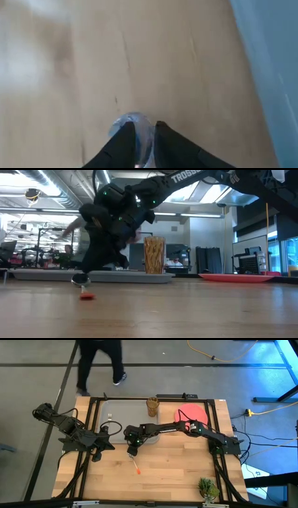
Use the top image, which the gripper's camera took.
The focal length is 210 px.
[request] Which is further into the scene, point column 246, row 129 or point column 183, row 148?
[A] point column 183, row 148 [B] point column 246, row 129
[reply] B
[request] Guess how far point column 154, row 3 is from the lens.
[A] 70 mm [B] 151 mm
[reply] B
[request] Could you check which is nearer to the camera, point column 239, row 130 or point column 177, row 26?
[A] point column 239, row 130 [B] point column 177, row 26
[reply] A
[request] the camera and point column 279, row 134 more than 200 mm apart?
[A] No [B] Yes
[reply] A
[request] Determine the distance from point column 151, row 51 to point column 177, row 26. Measure in millimetres.
[reply] 23 mm
[request] distance from camera to point column 151, row 51?
[A] 78 mm [B] 276 mm [C] 519 mm [D] 147 mm
[reply] D
[request] If you measured straight from point column 154, row 3 to point column 183, row 148 with a ruler, what would you get?
[A] 108 mm [B] 35 mm [C] 191 mm [D] 61 mm
[reply] A
